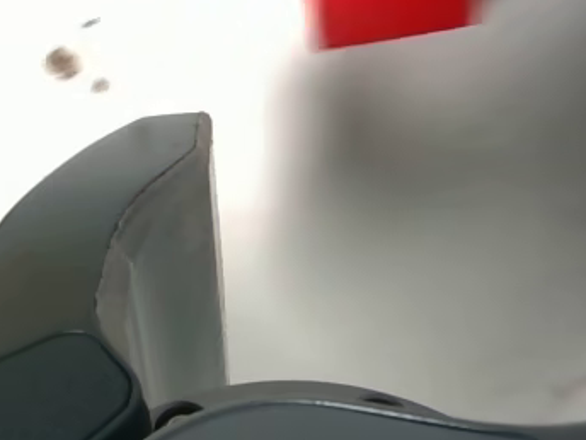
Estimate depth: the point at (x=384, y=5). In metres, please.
I'd say 0.173 m.

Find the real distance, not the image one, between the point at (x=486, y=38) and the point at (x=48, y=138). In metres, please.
approx 0.148 m

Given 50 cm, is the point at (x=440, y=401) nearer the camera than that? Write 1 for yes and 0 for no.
1

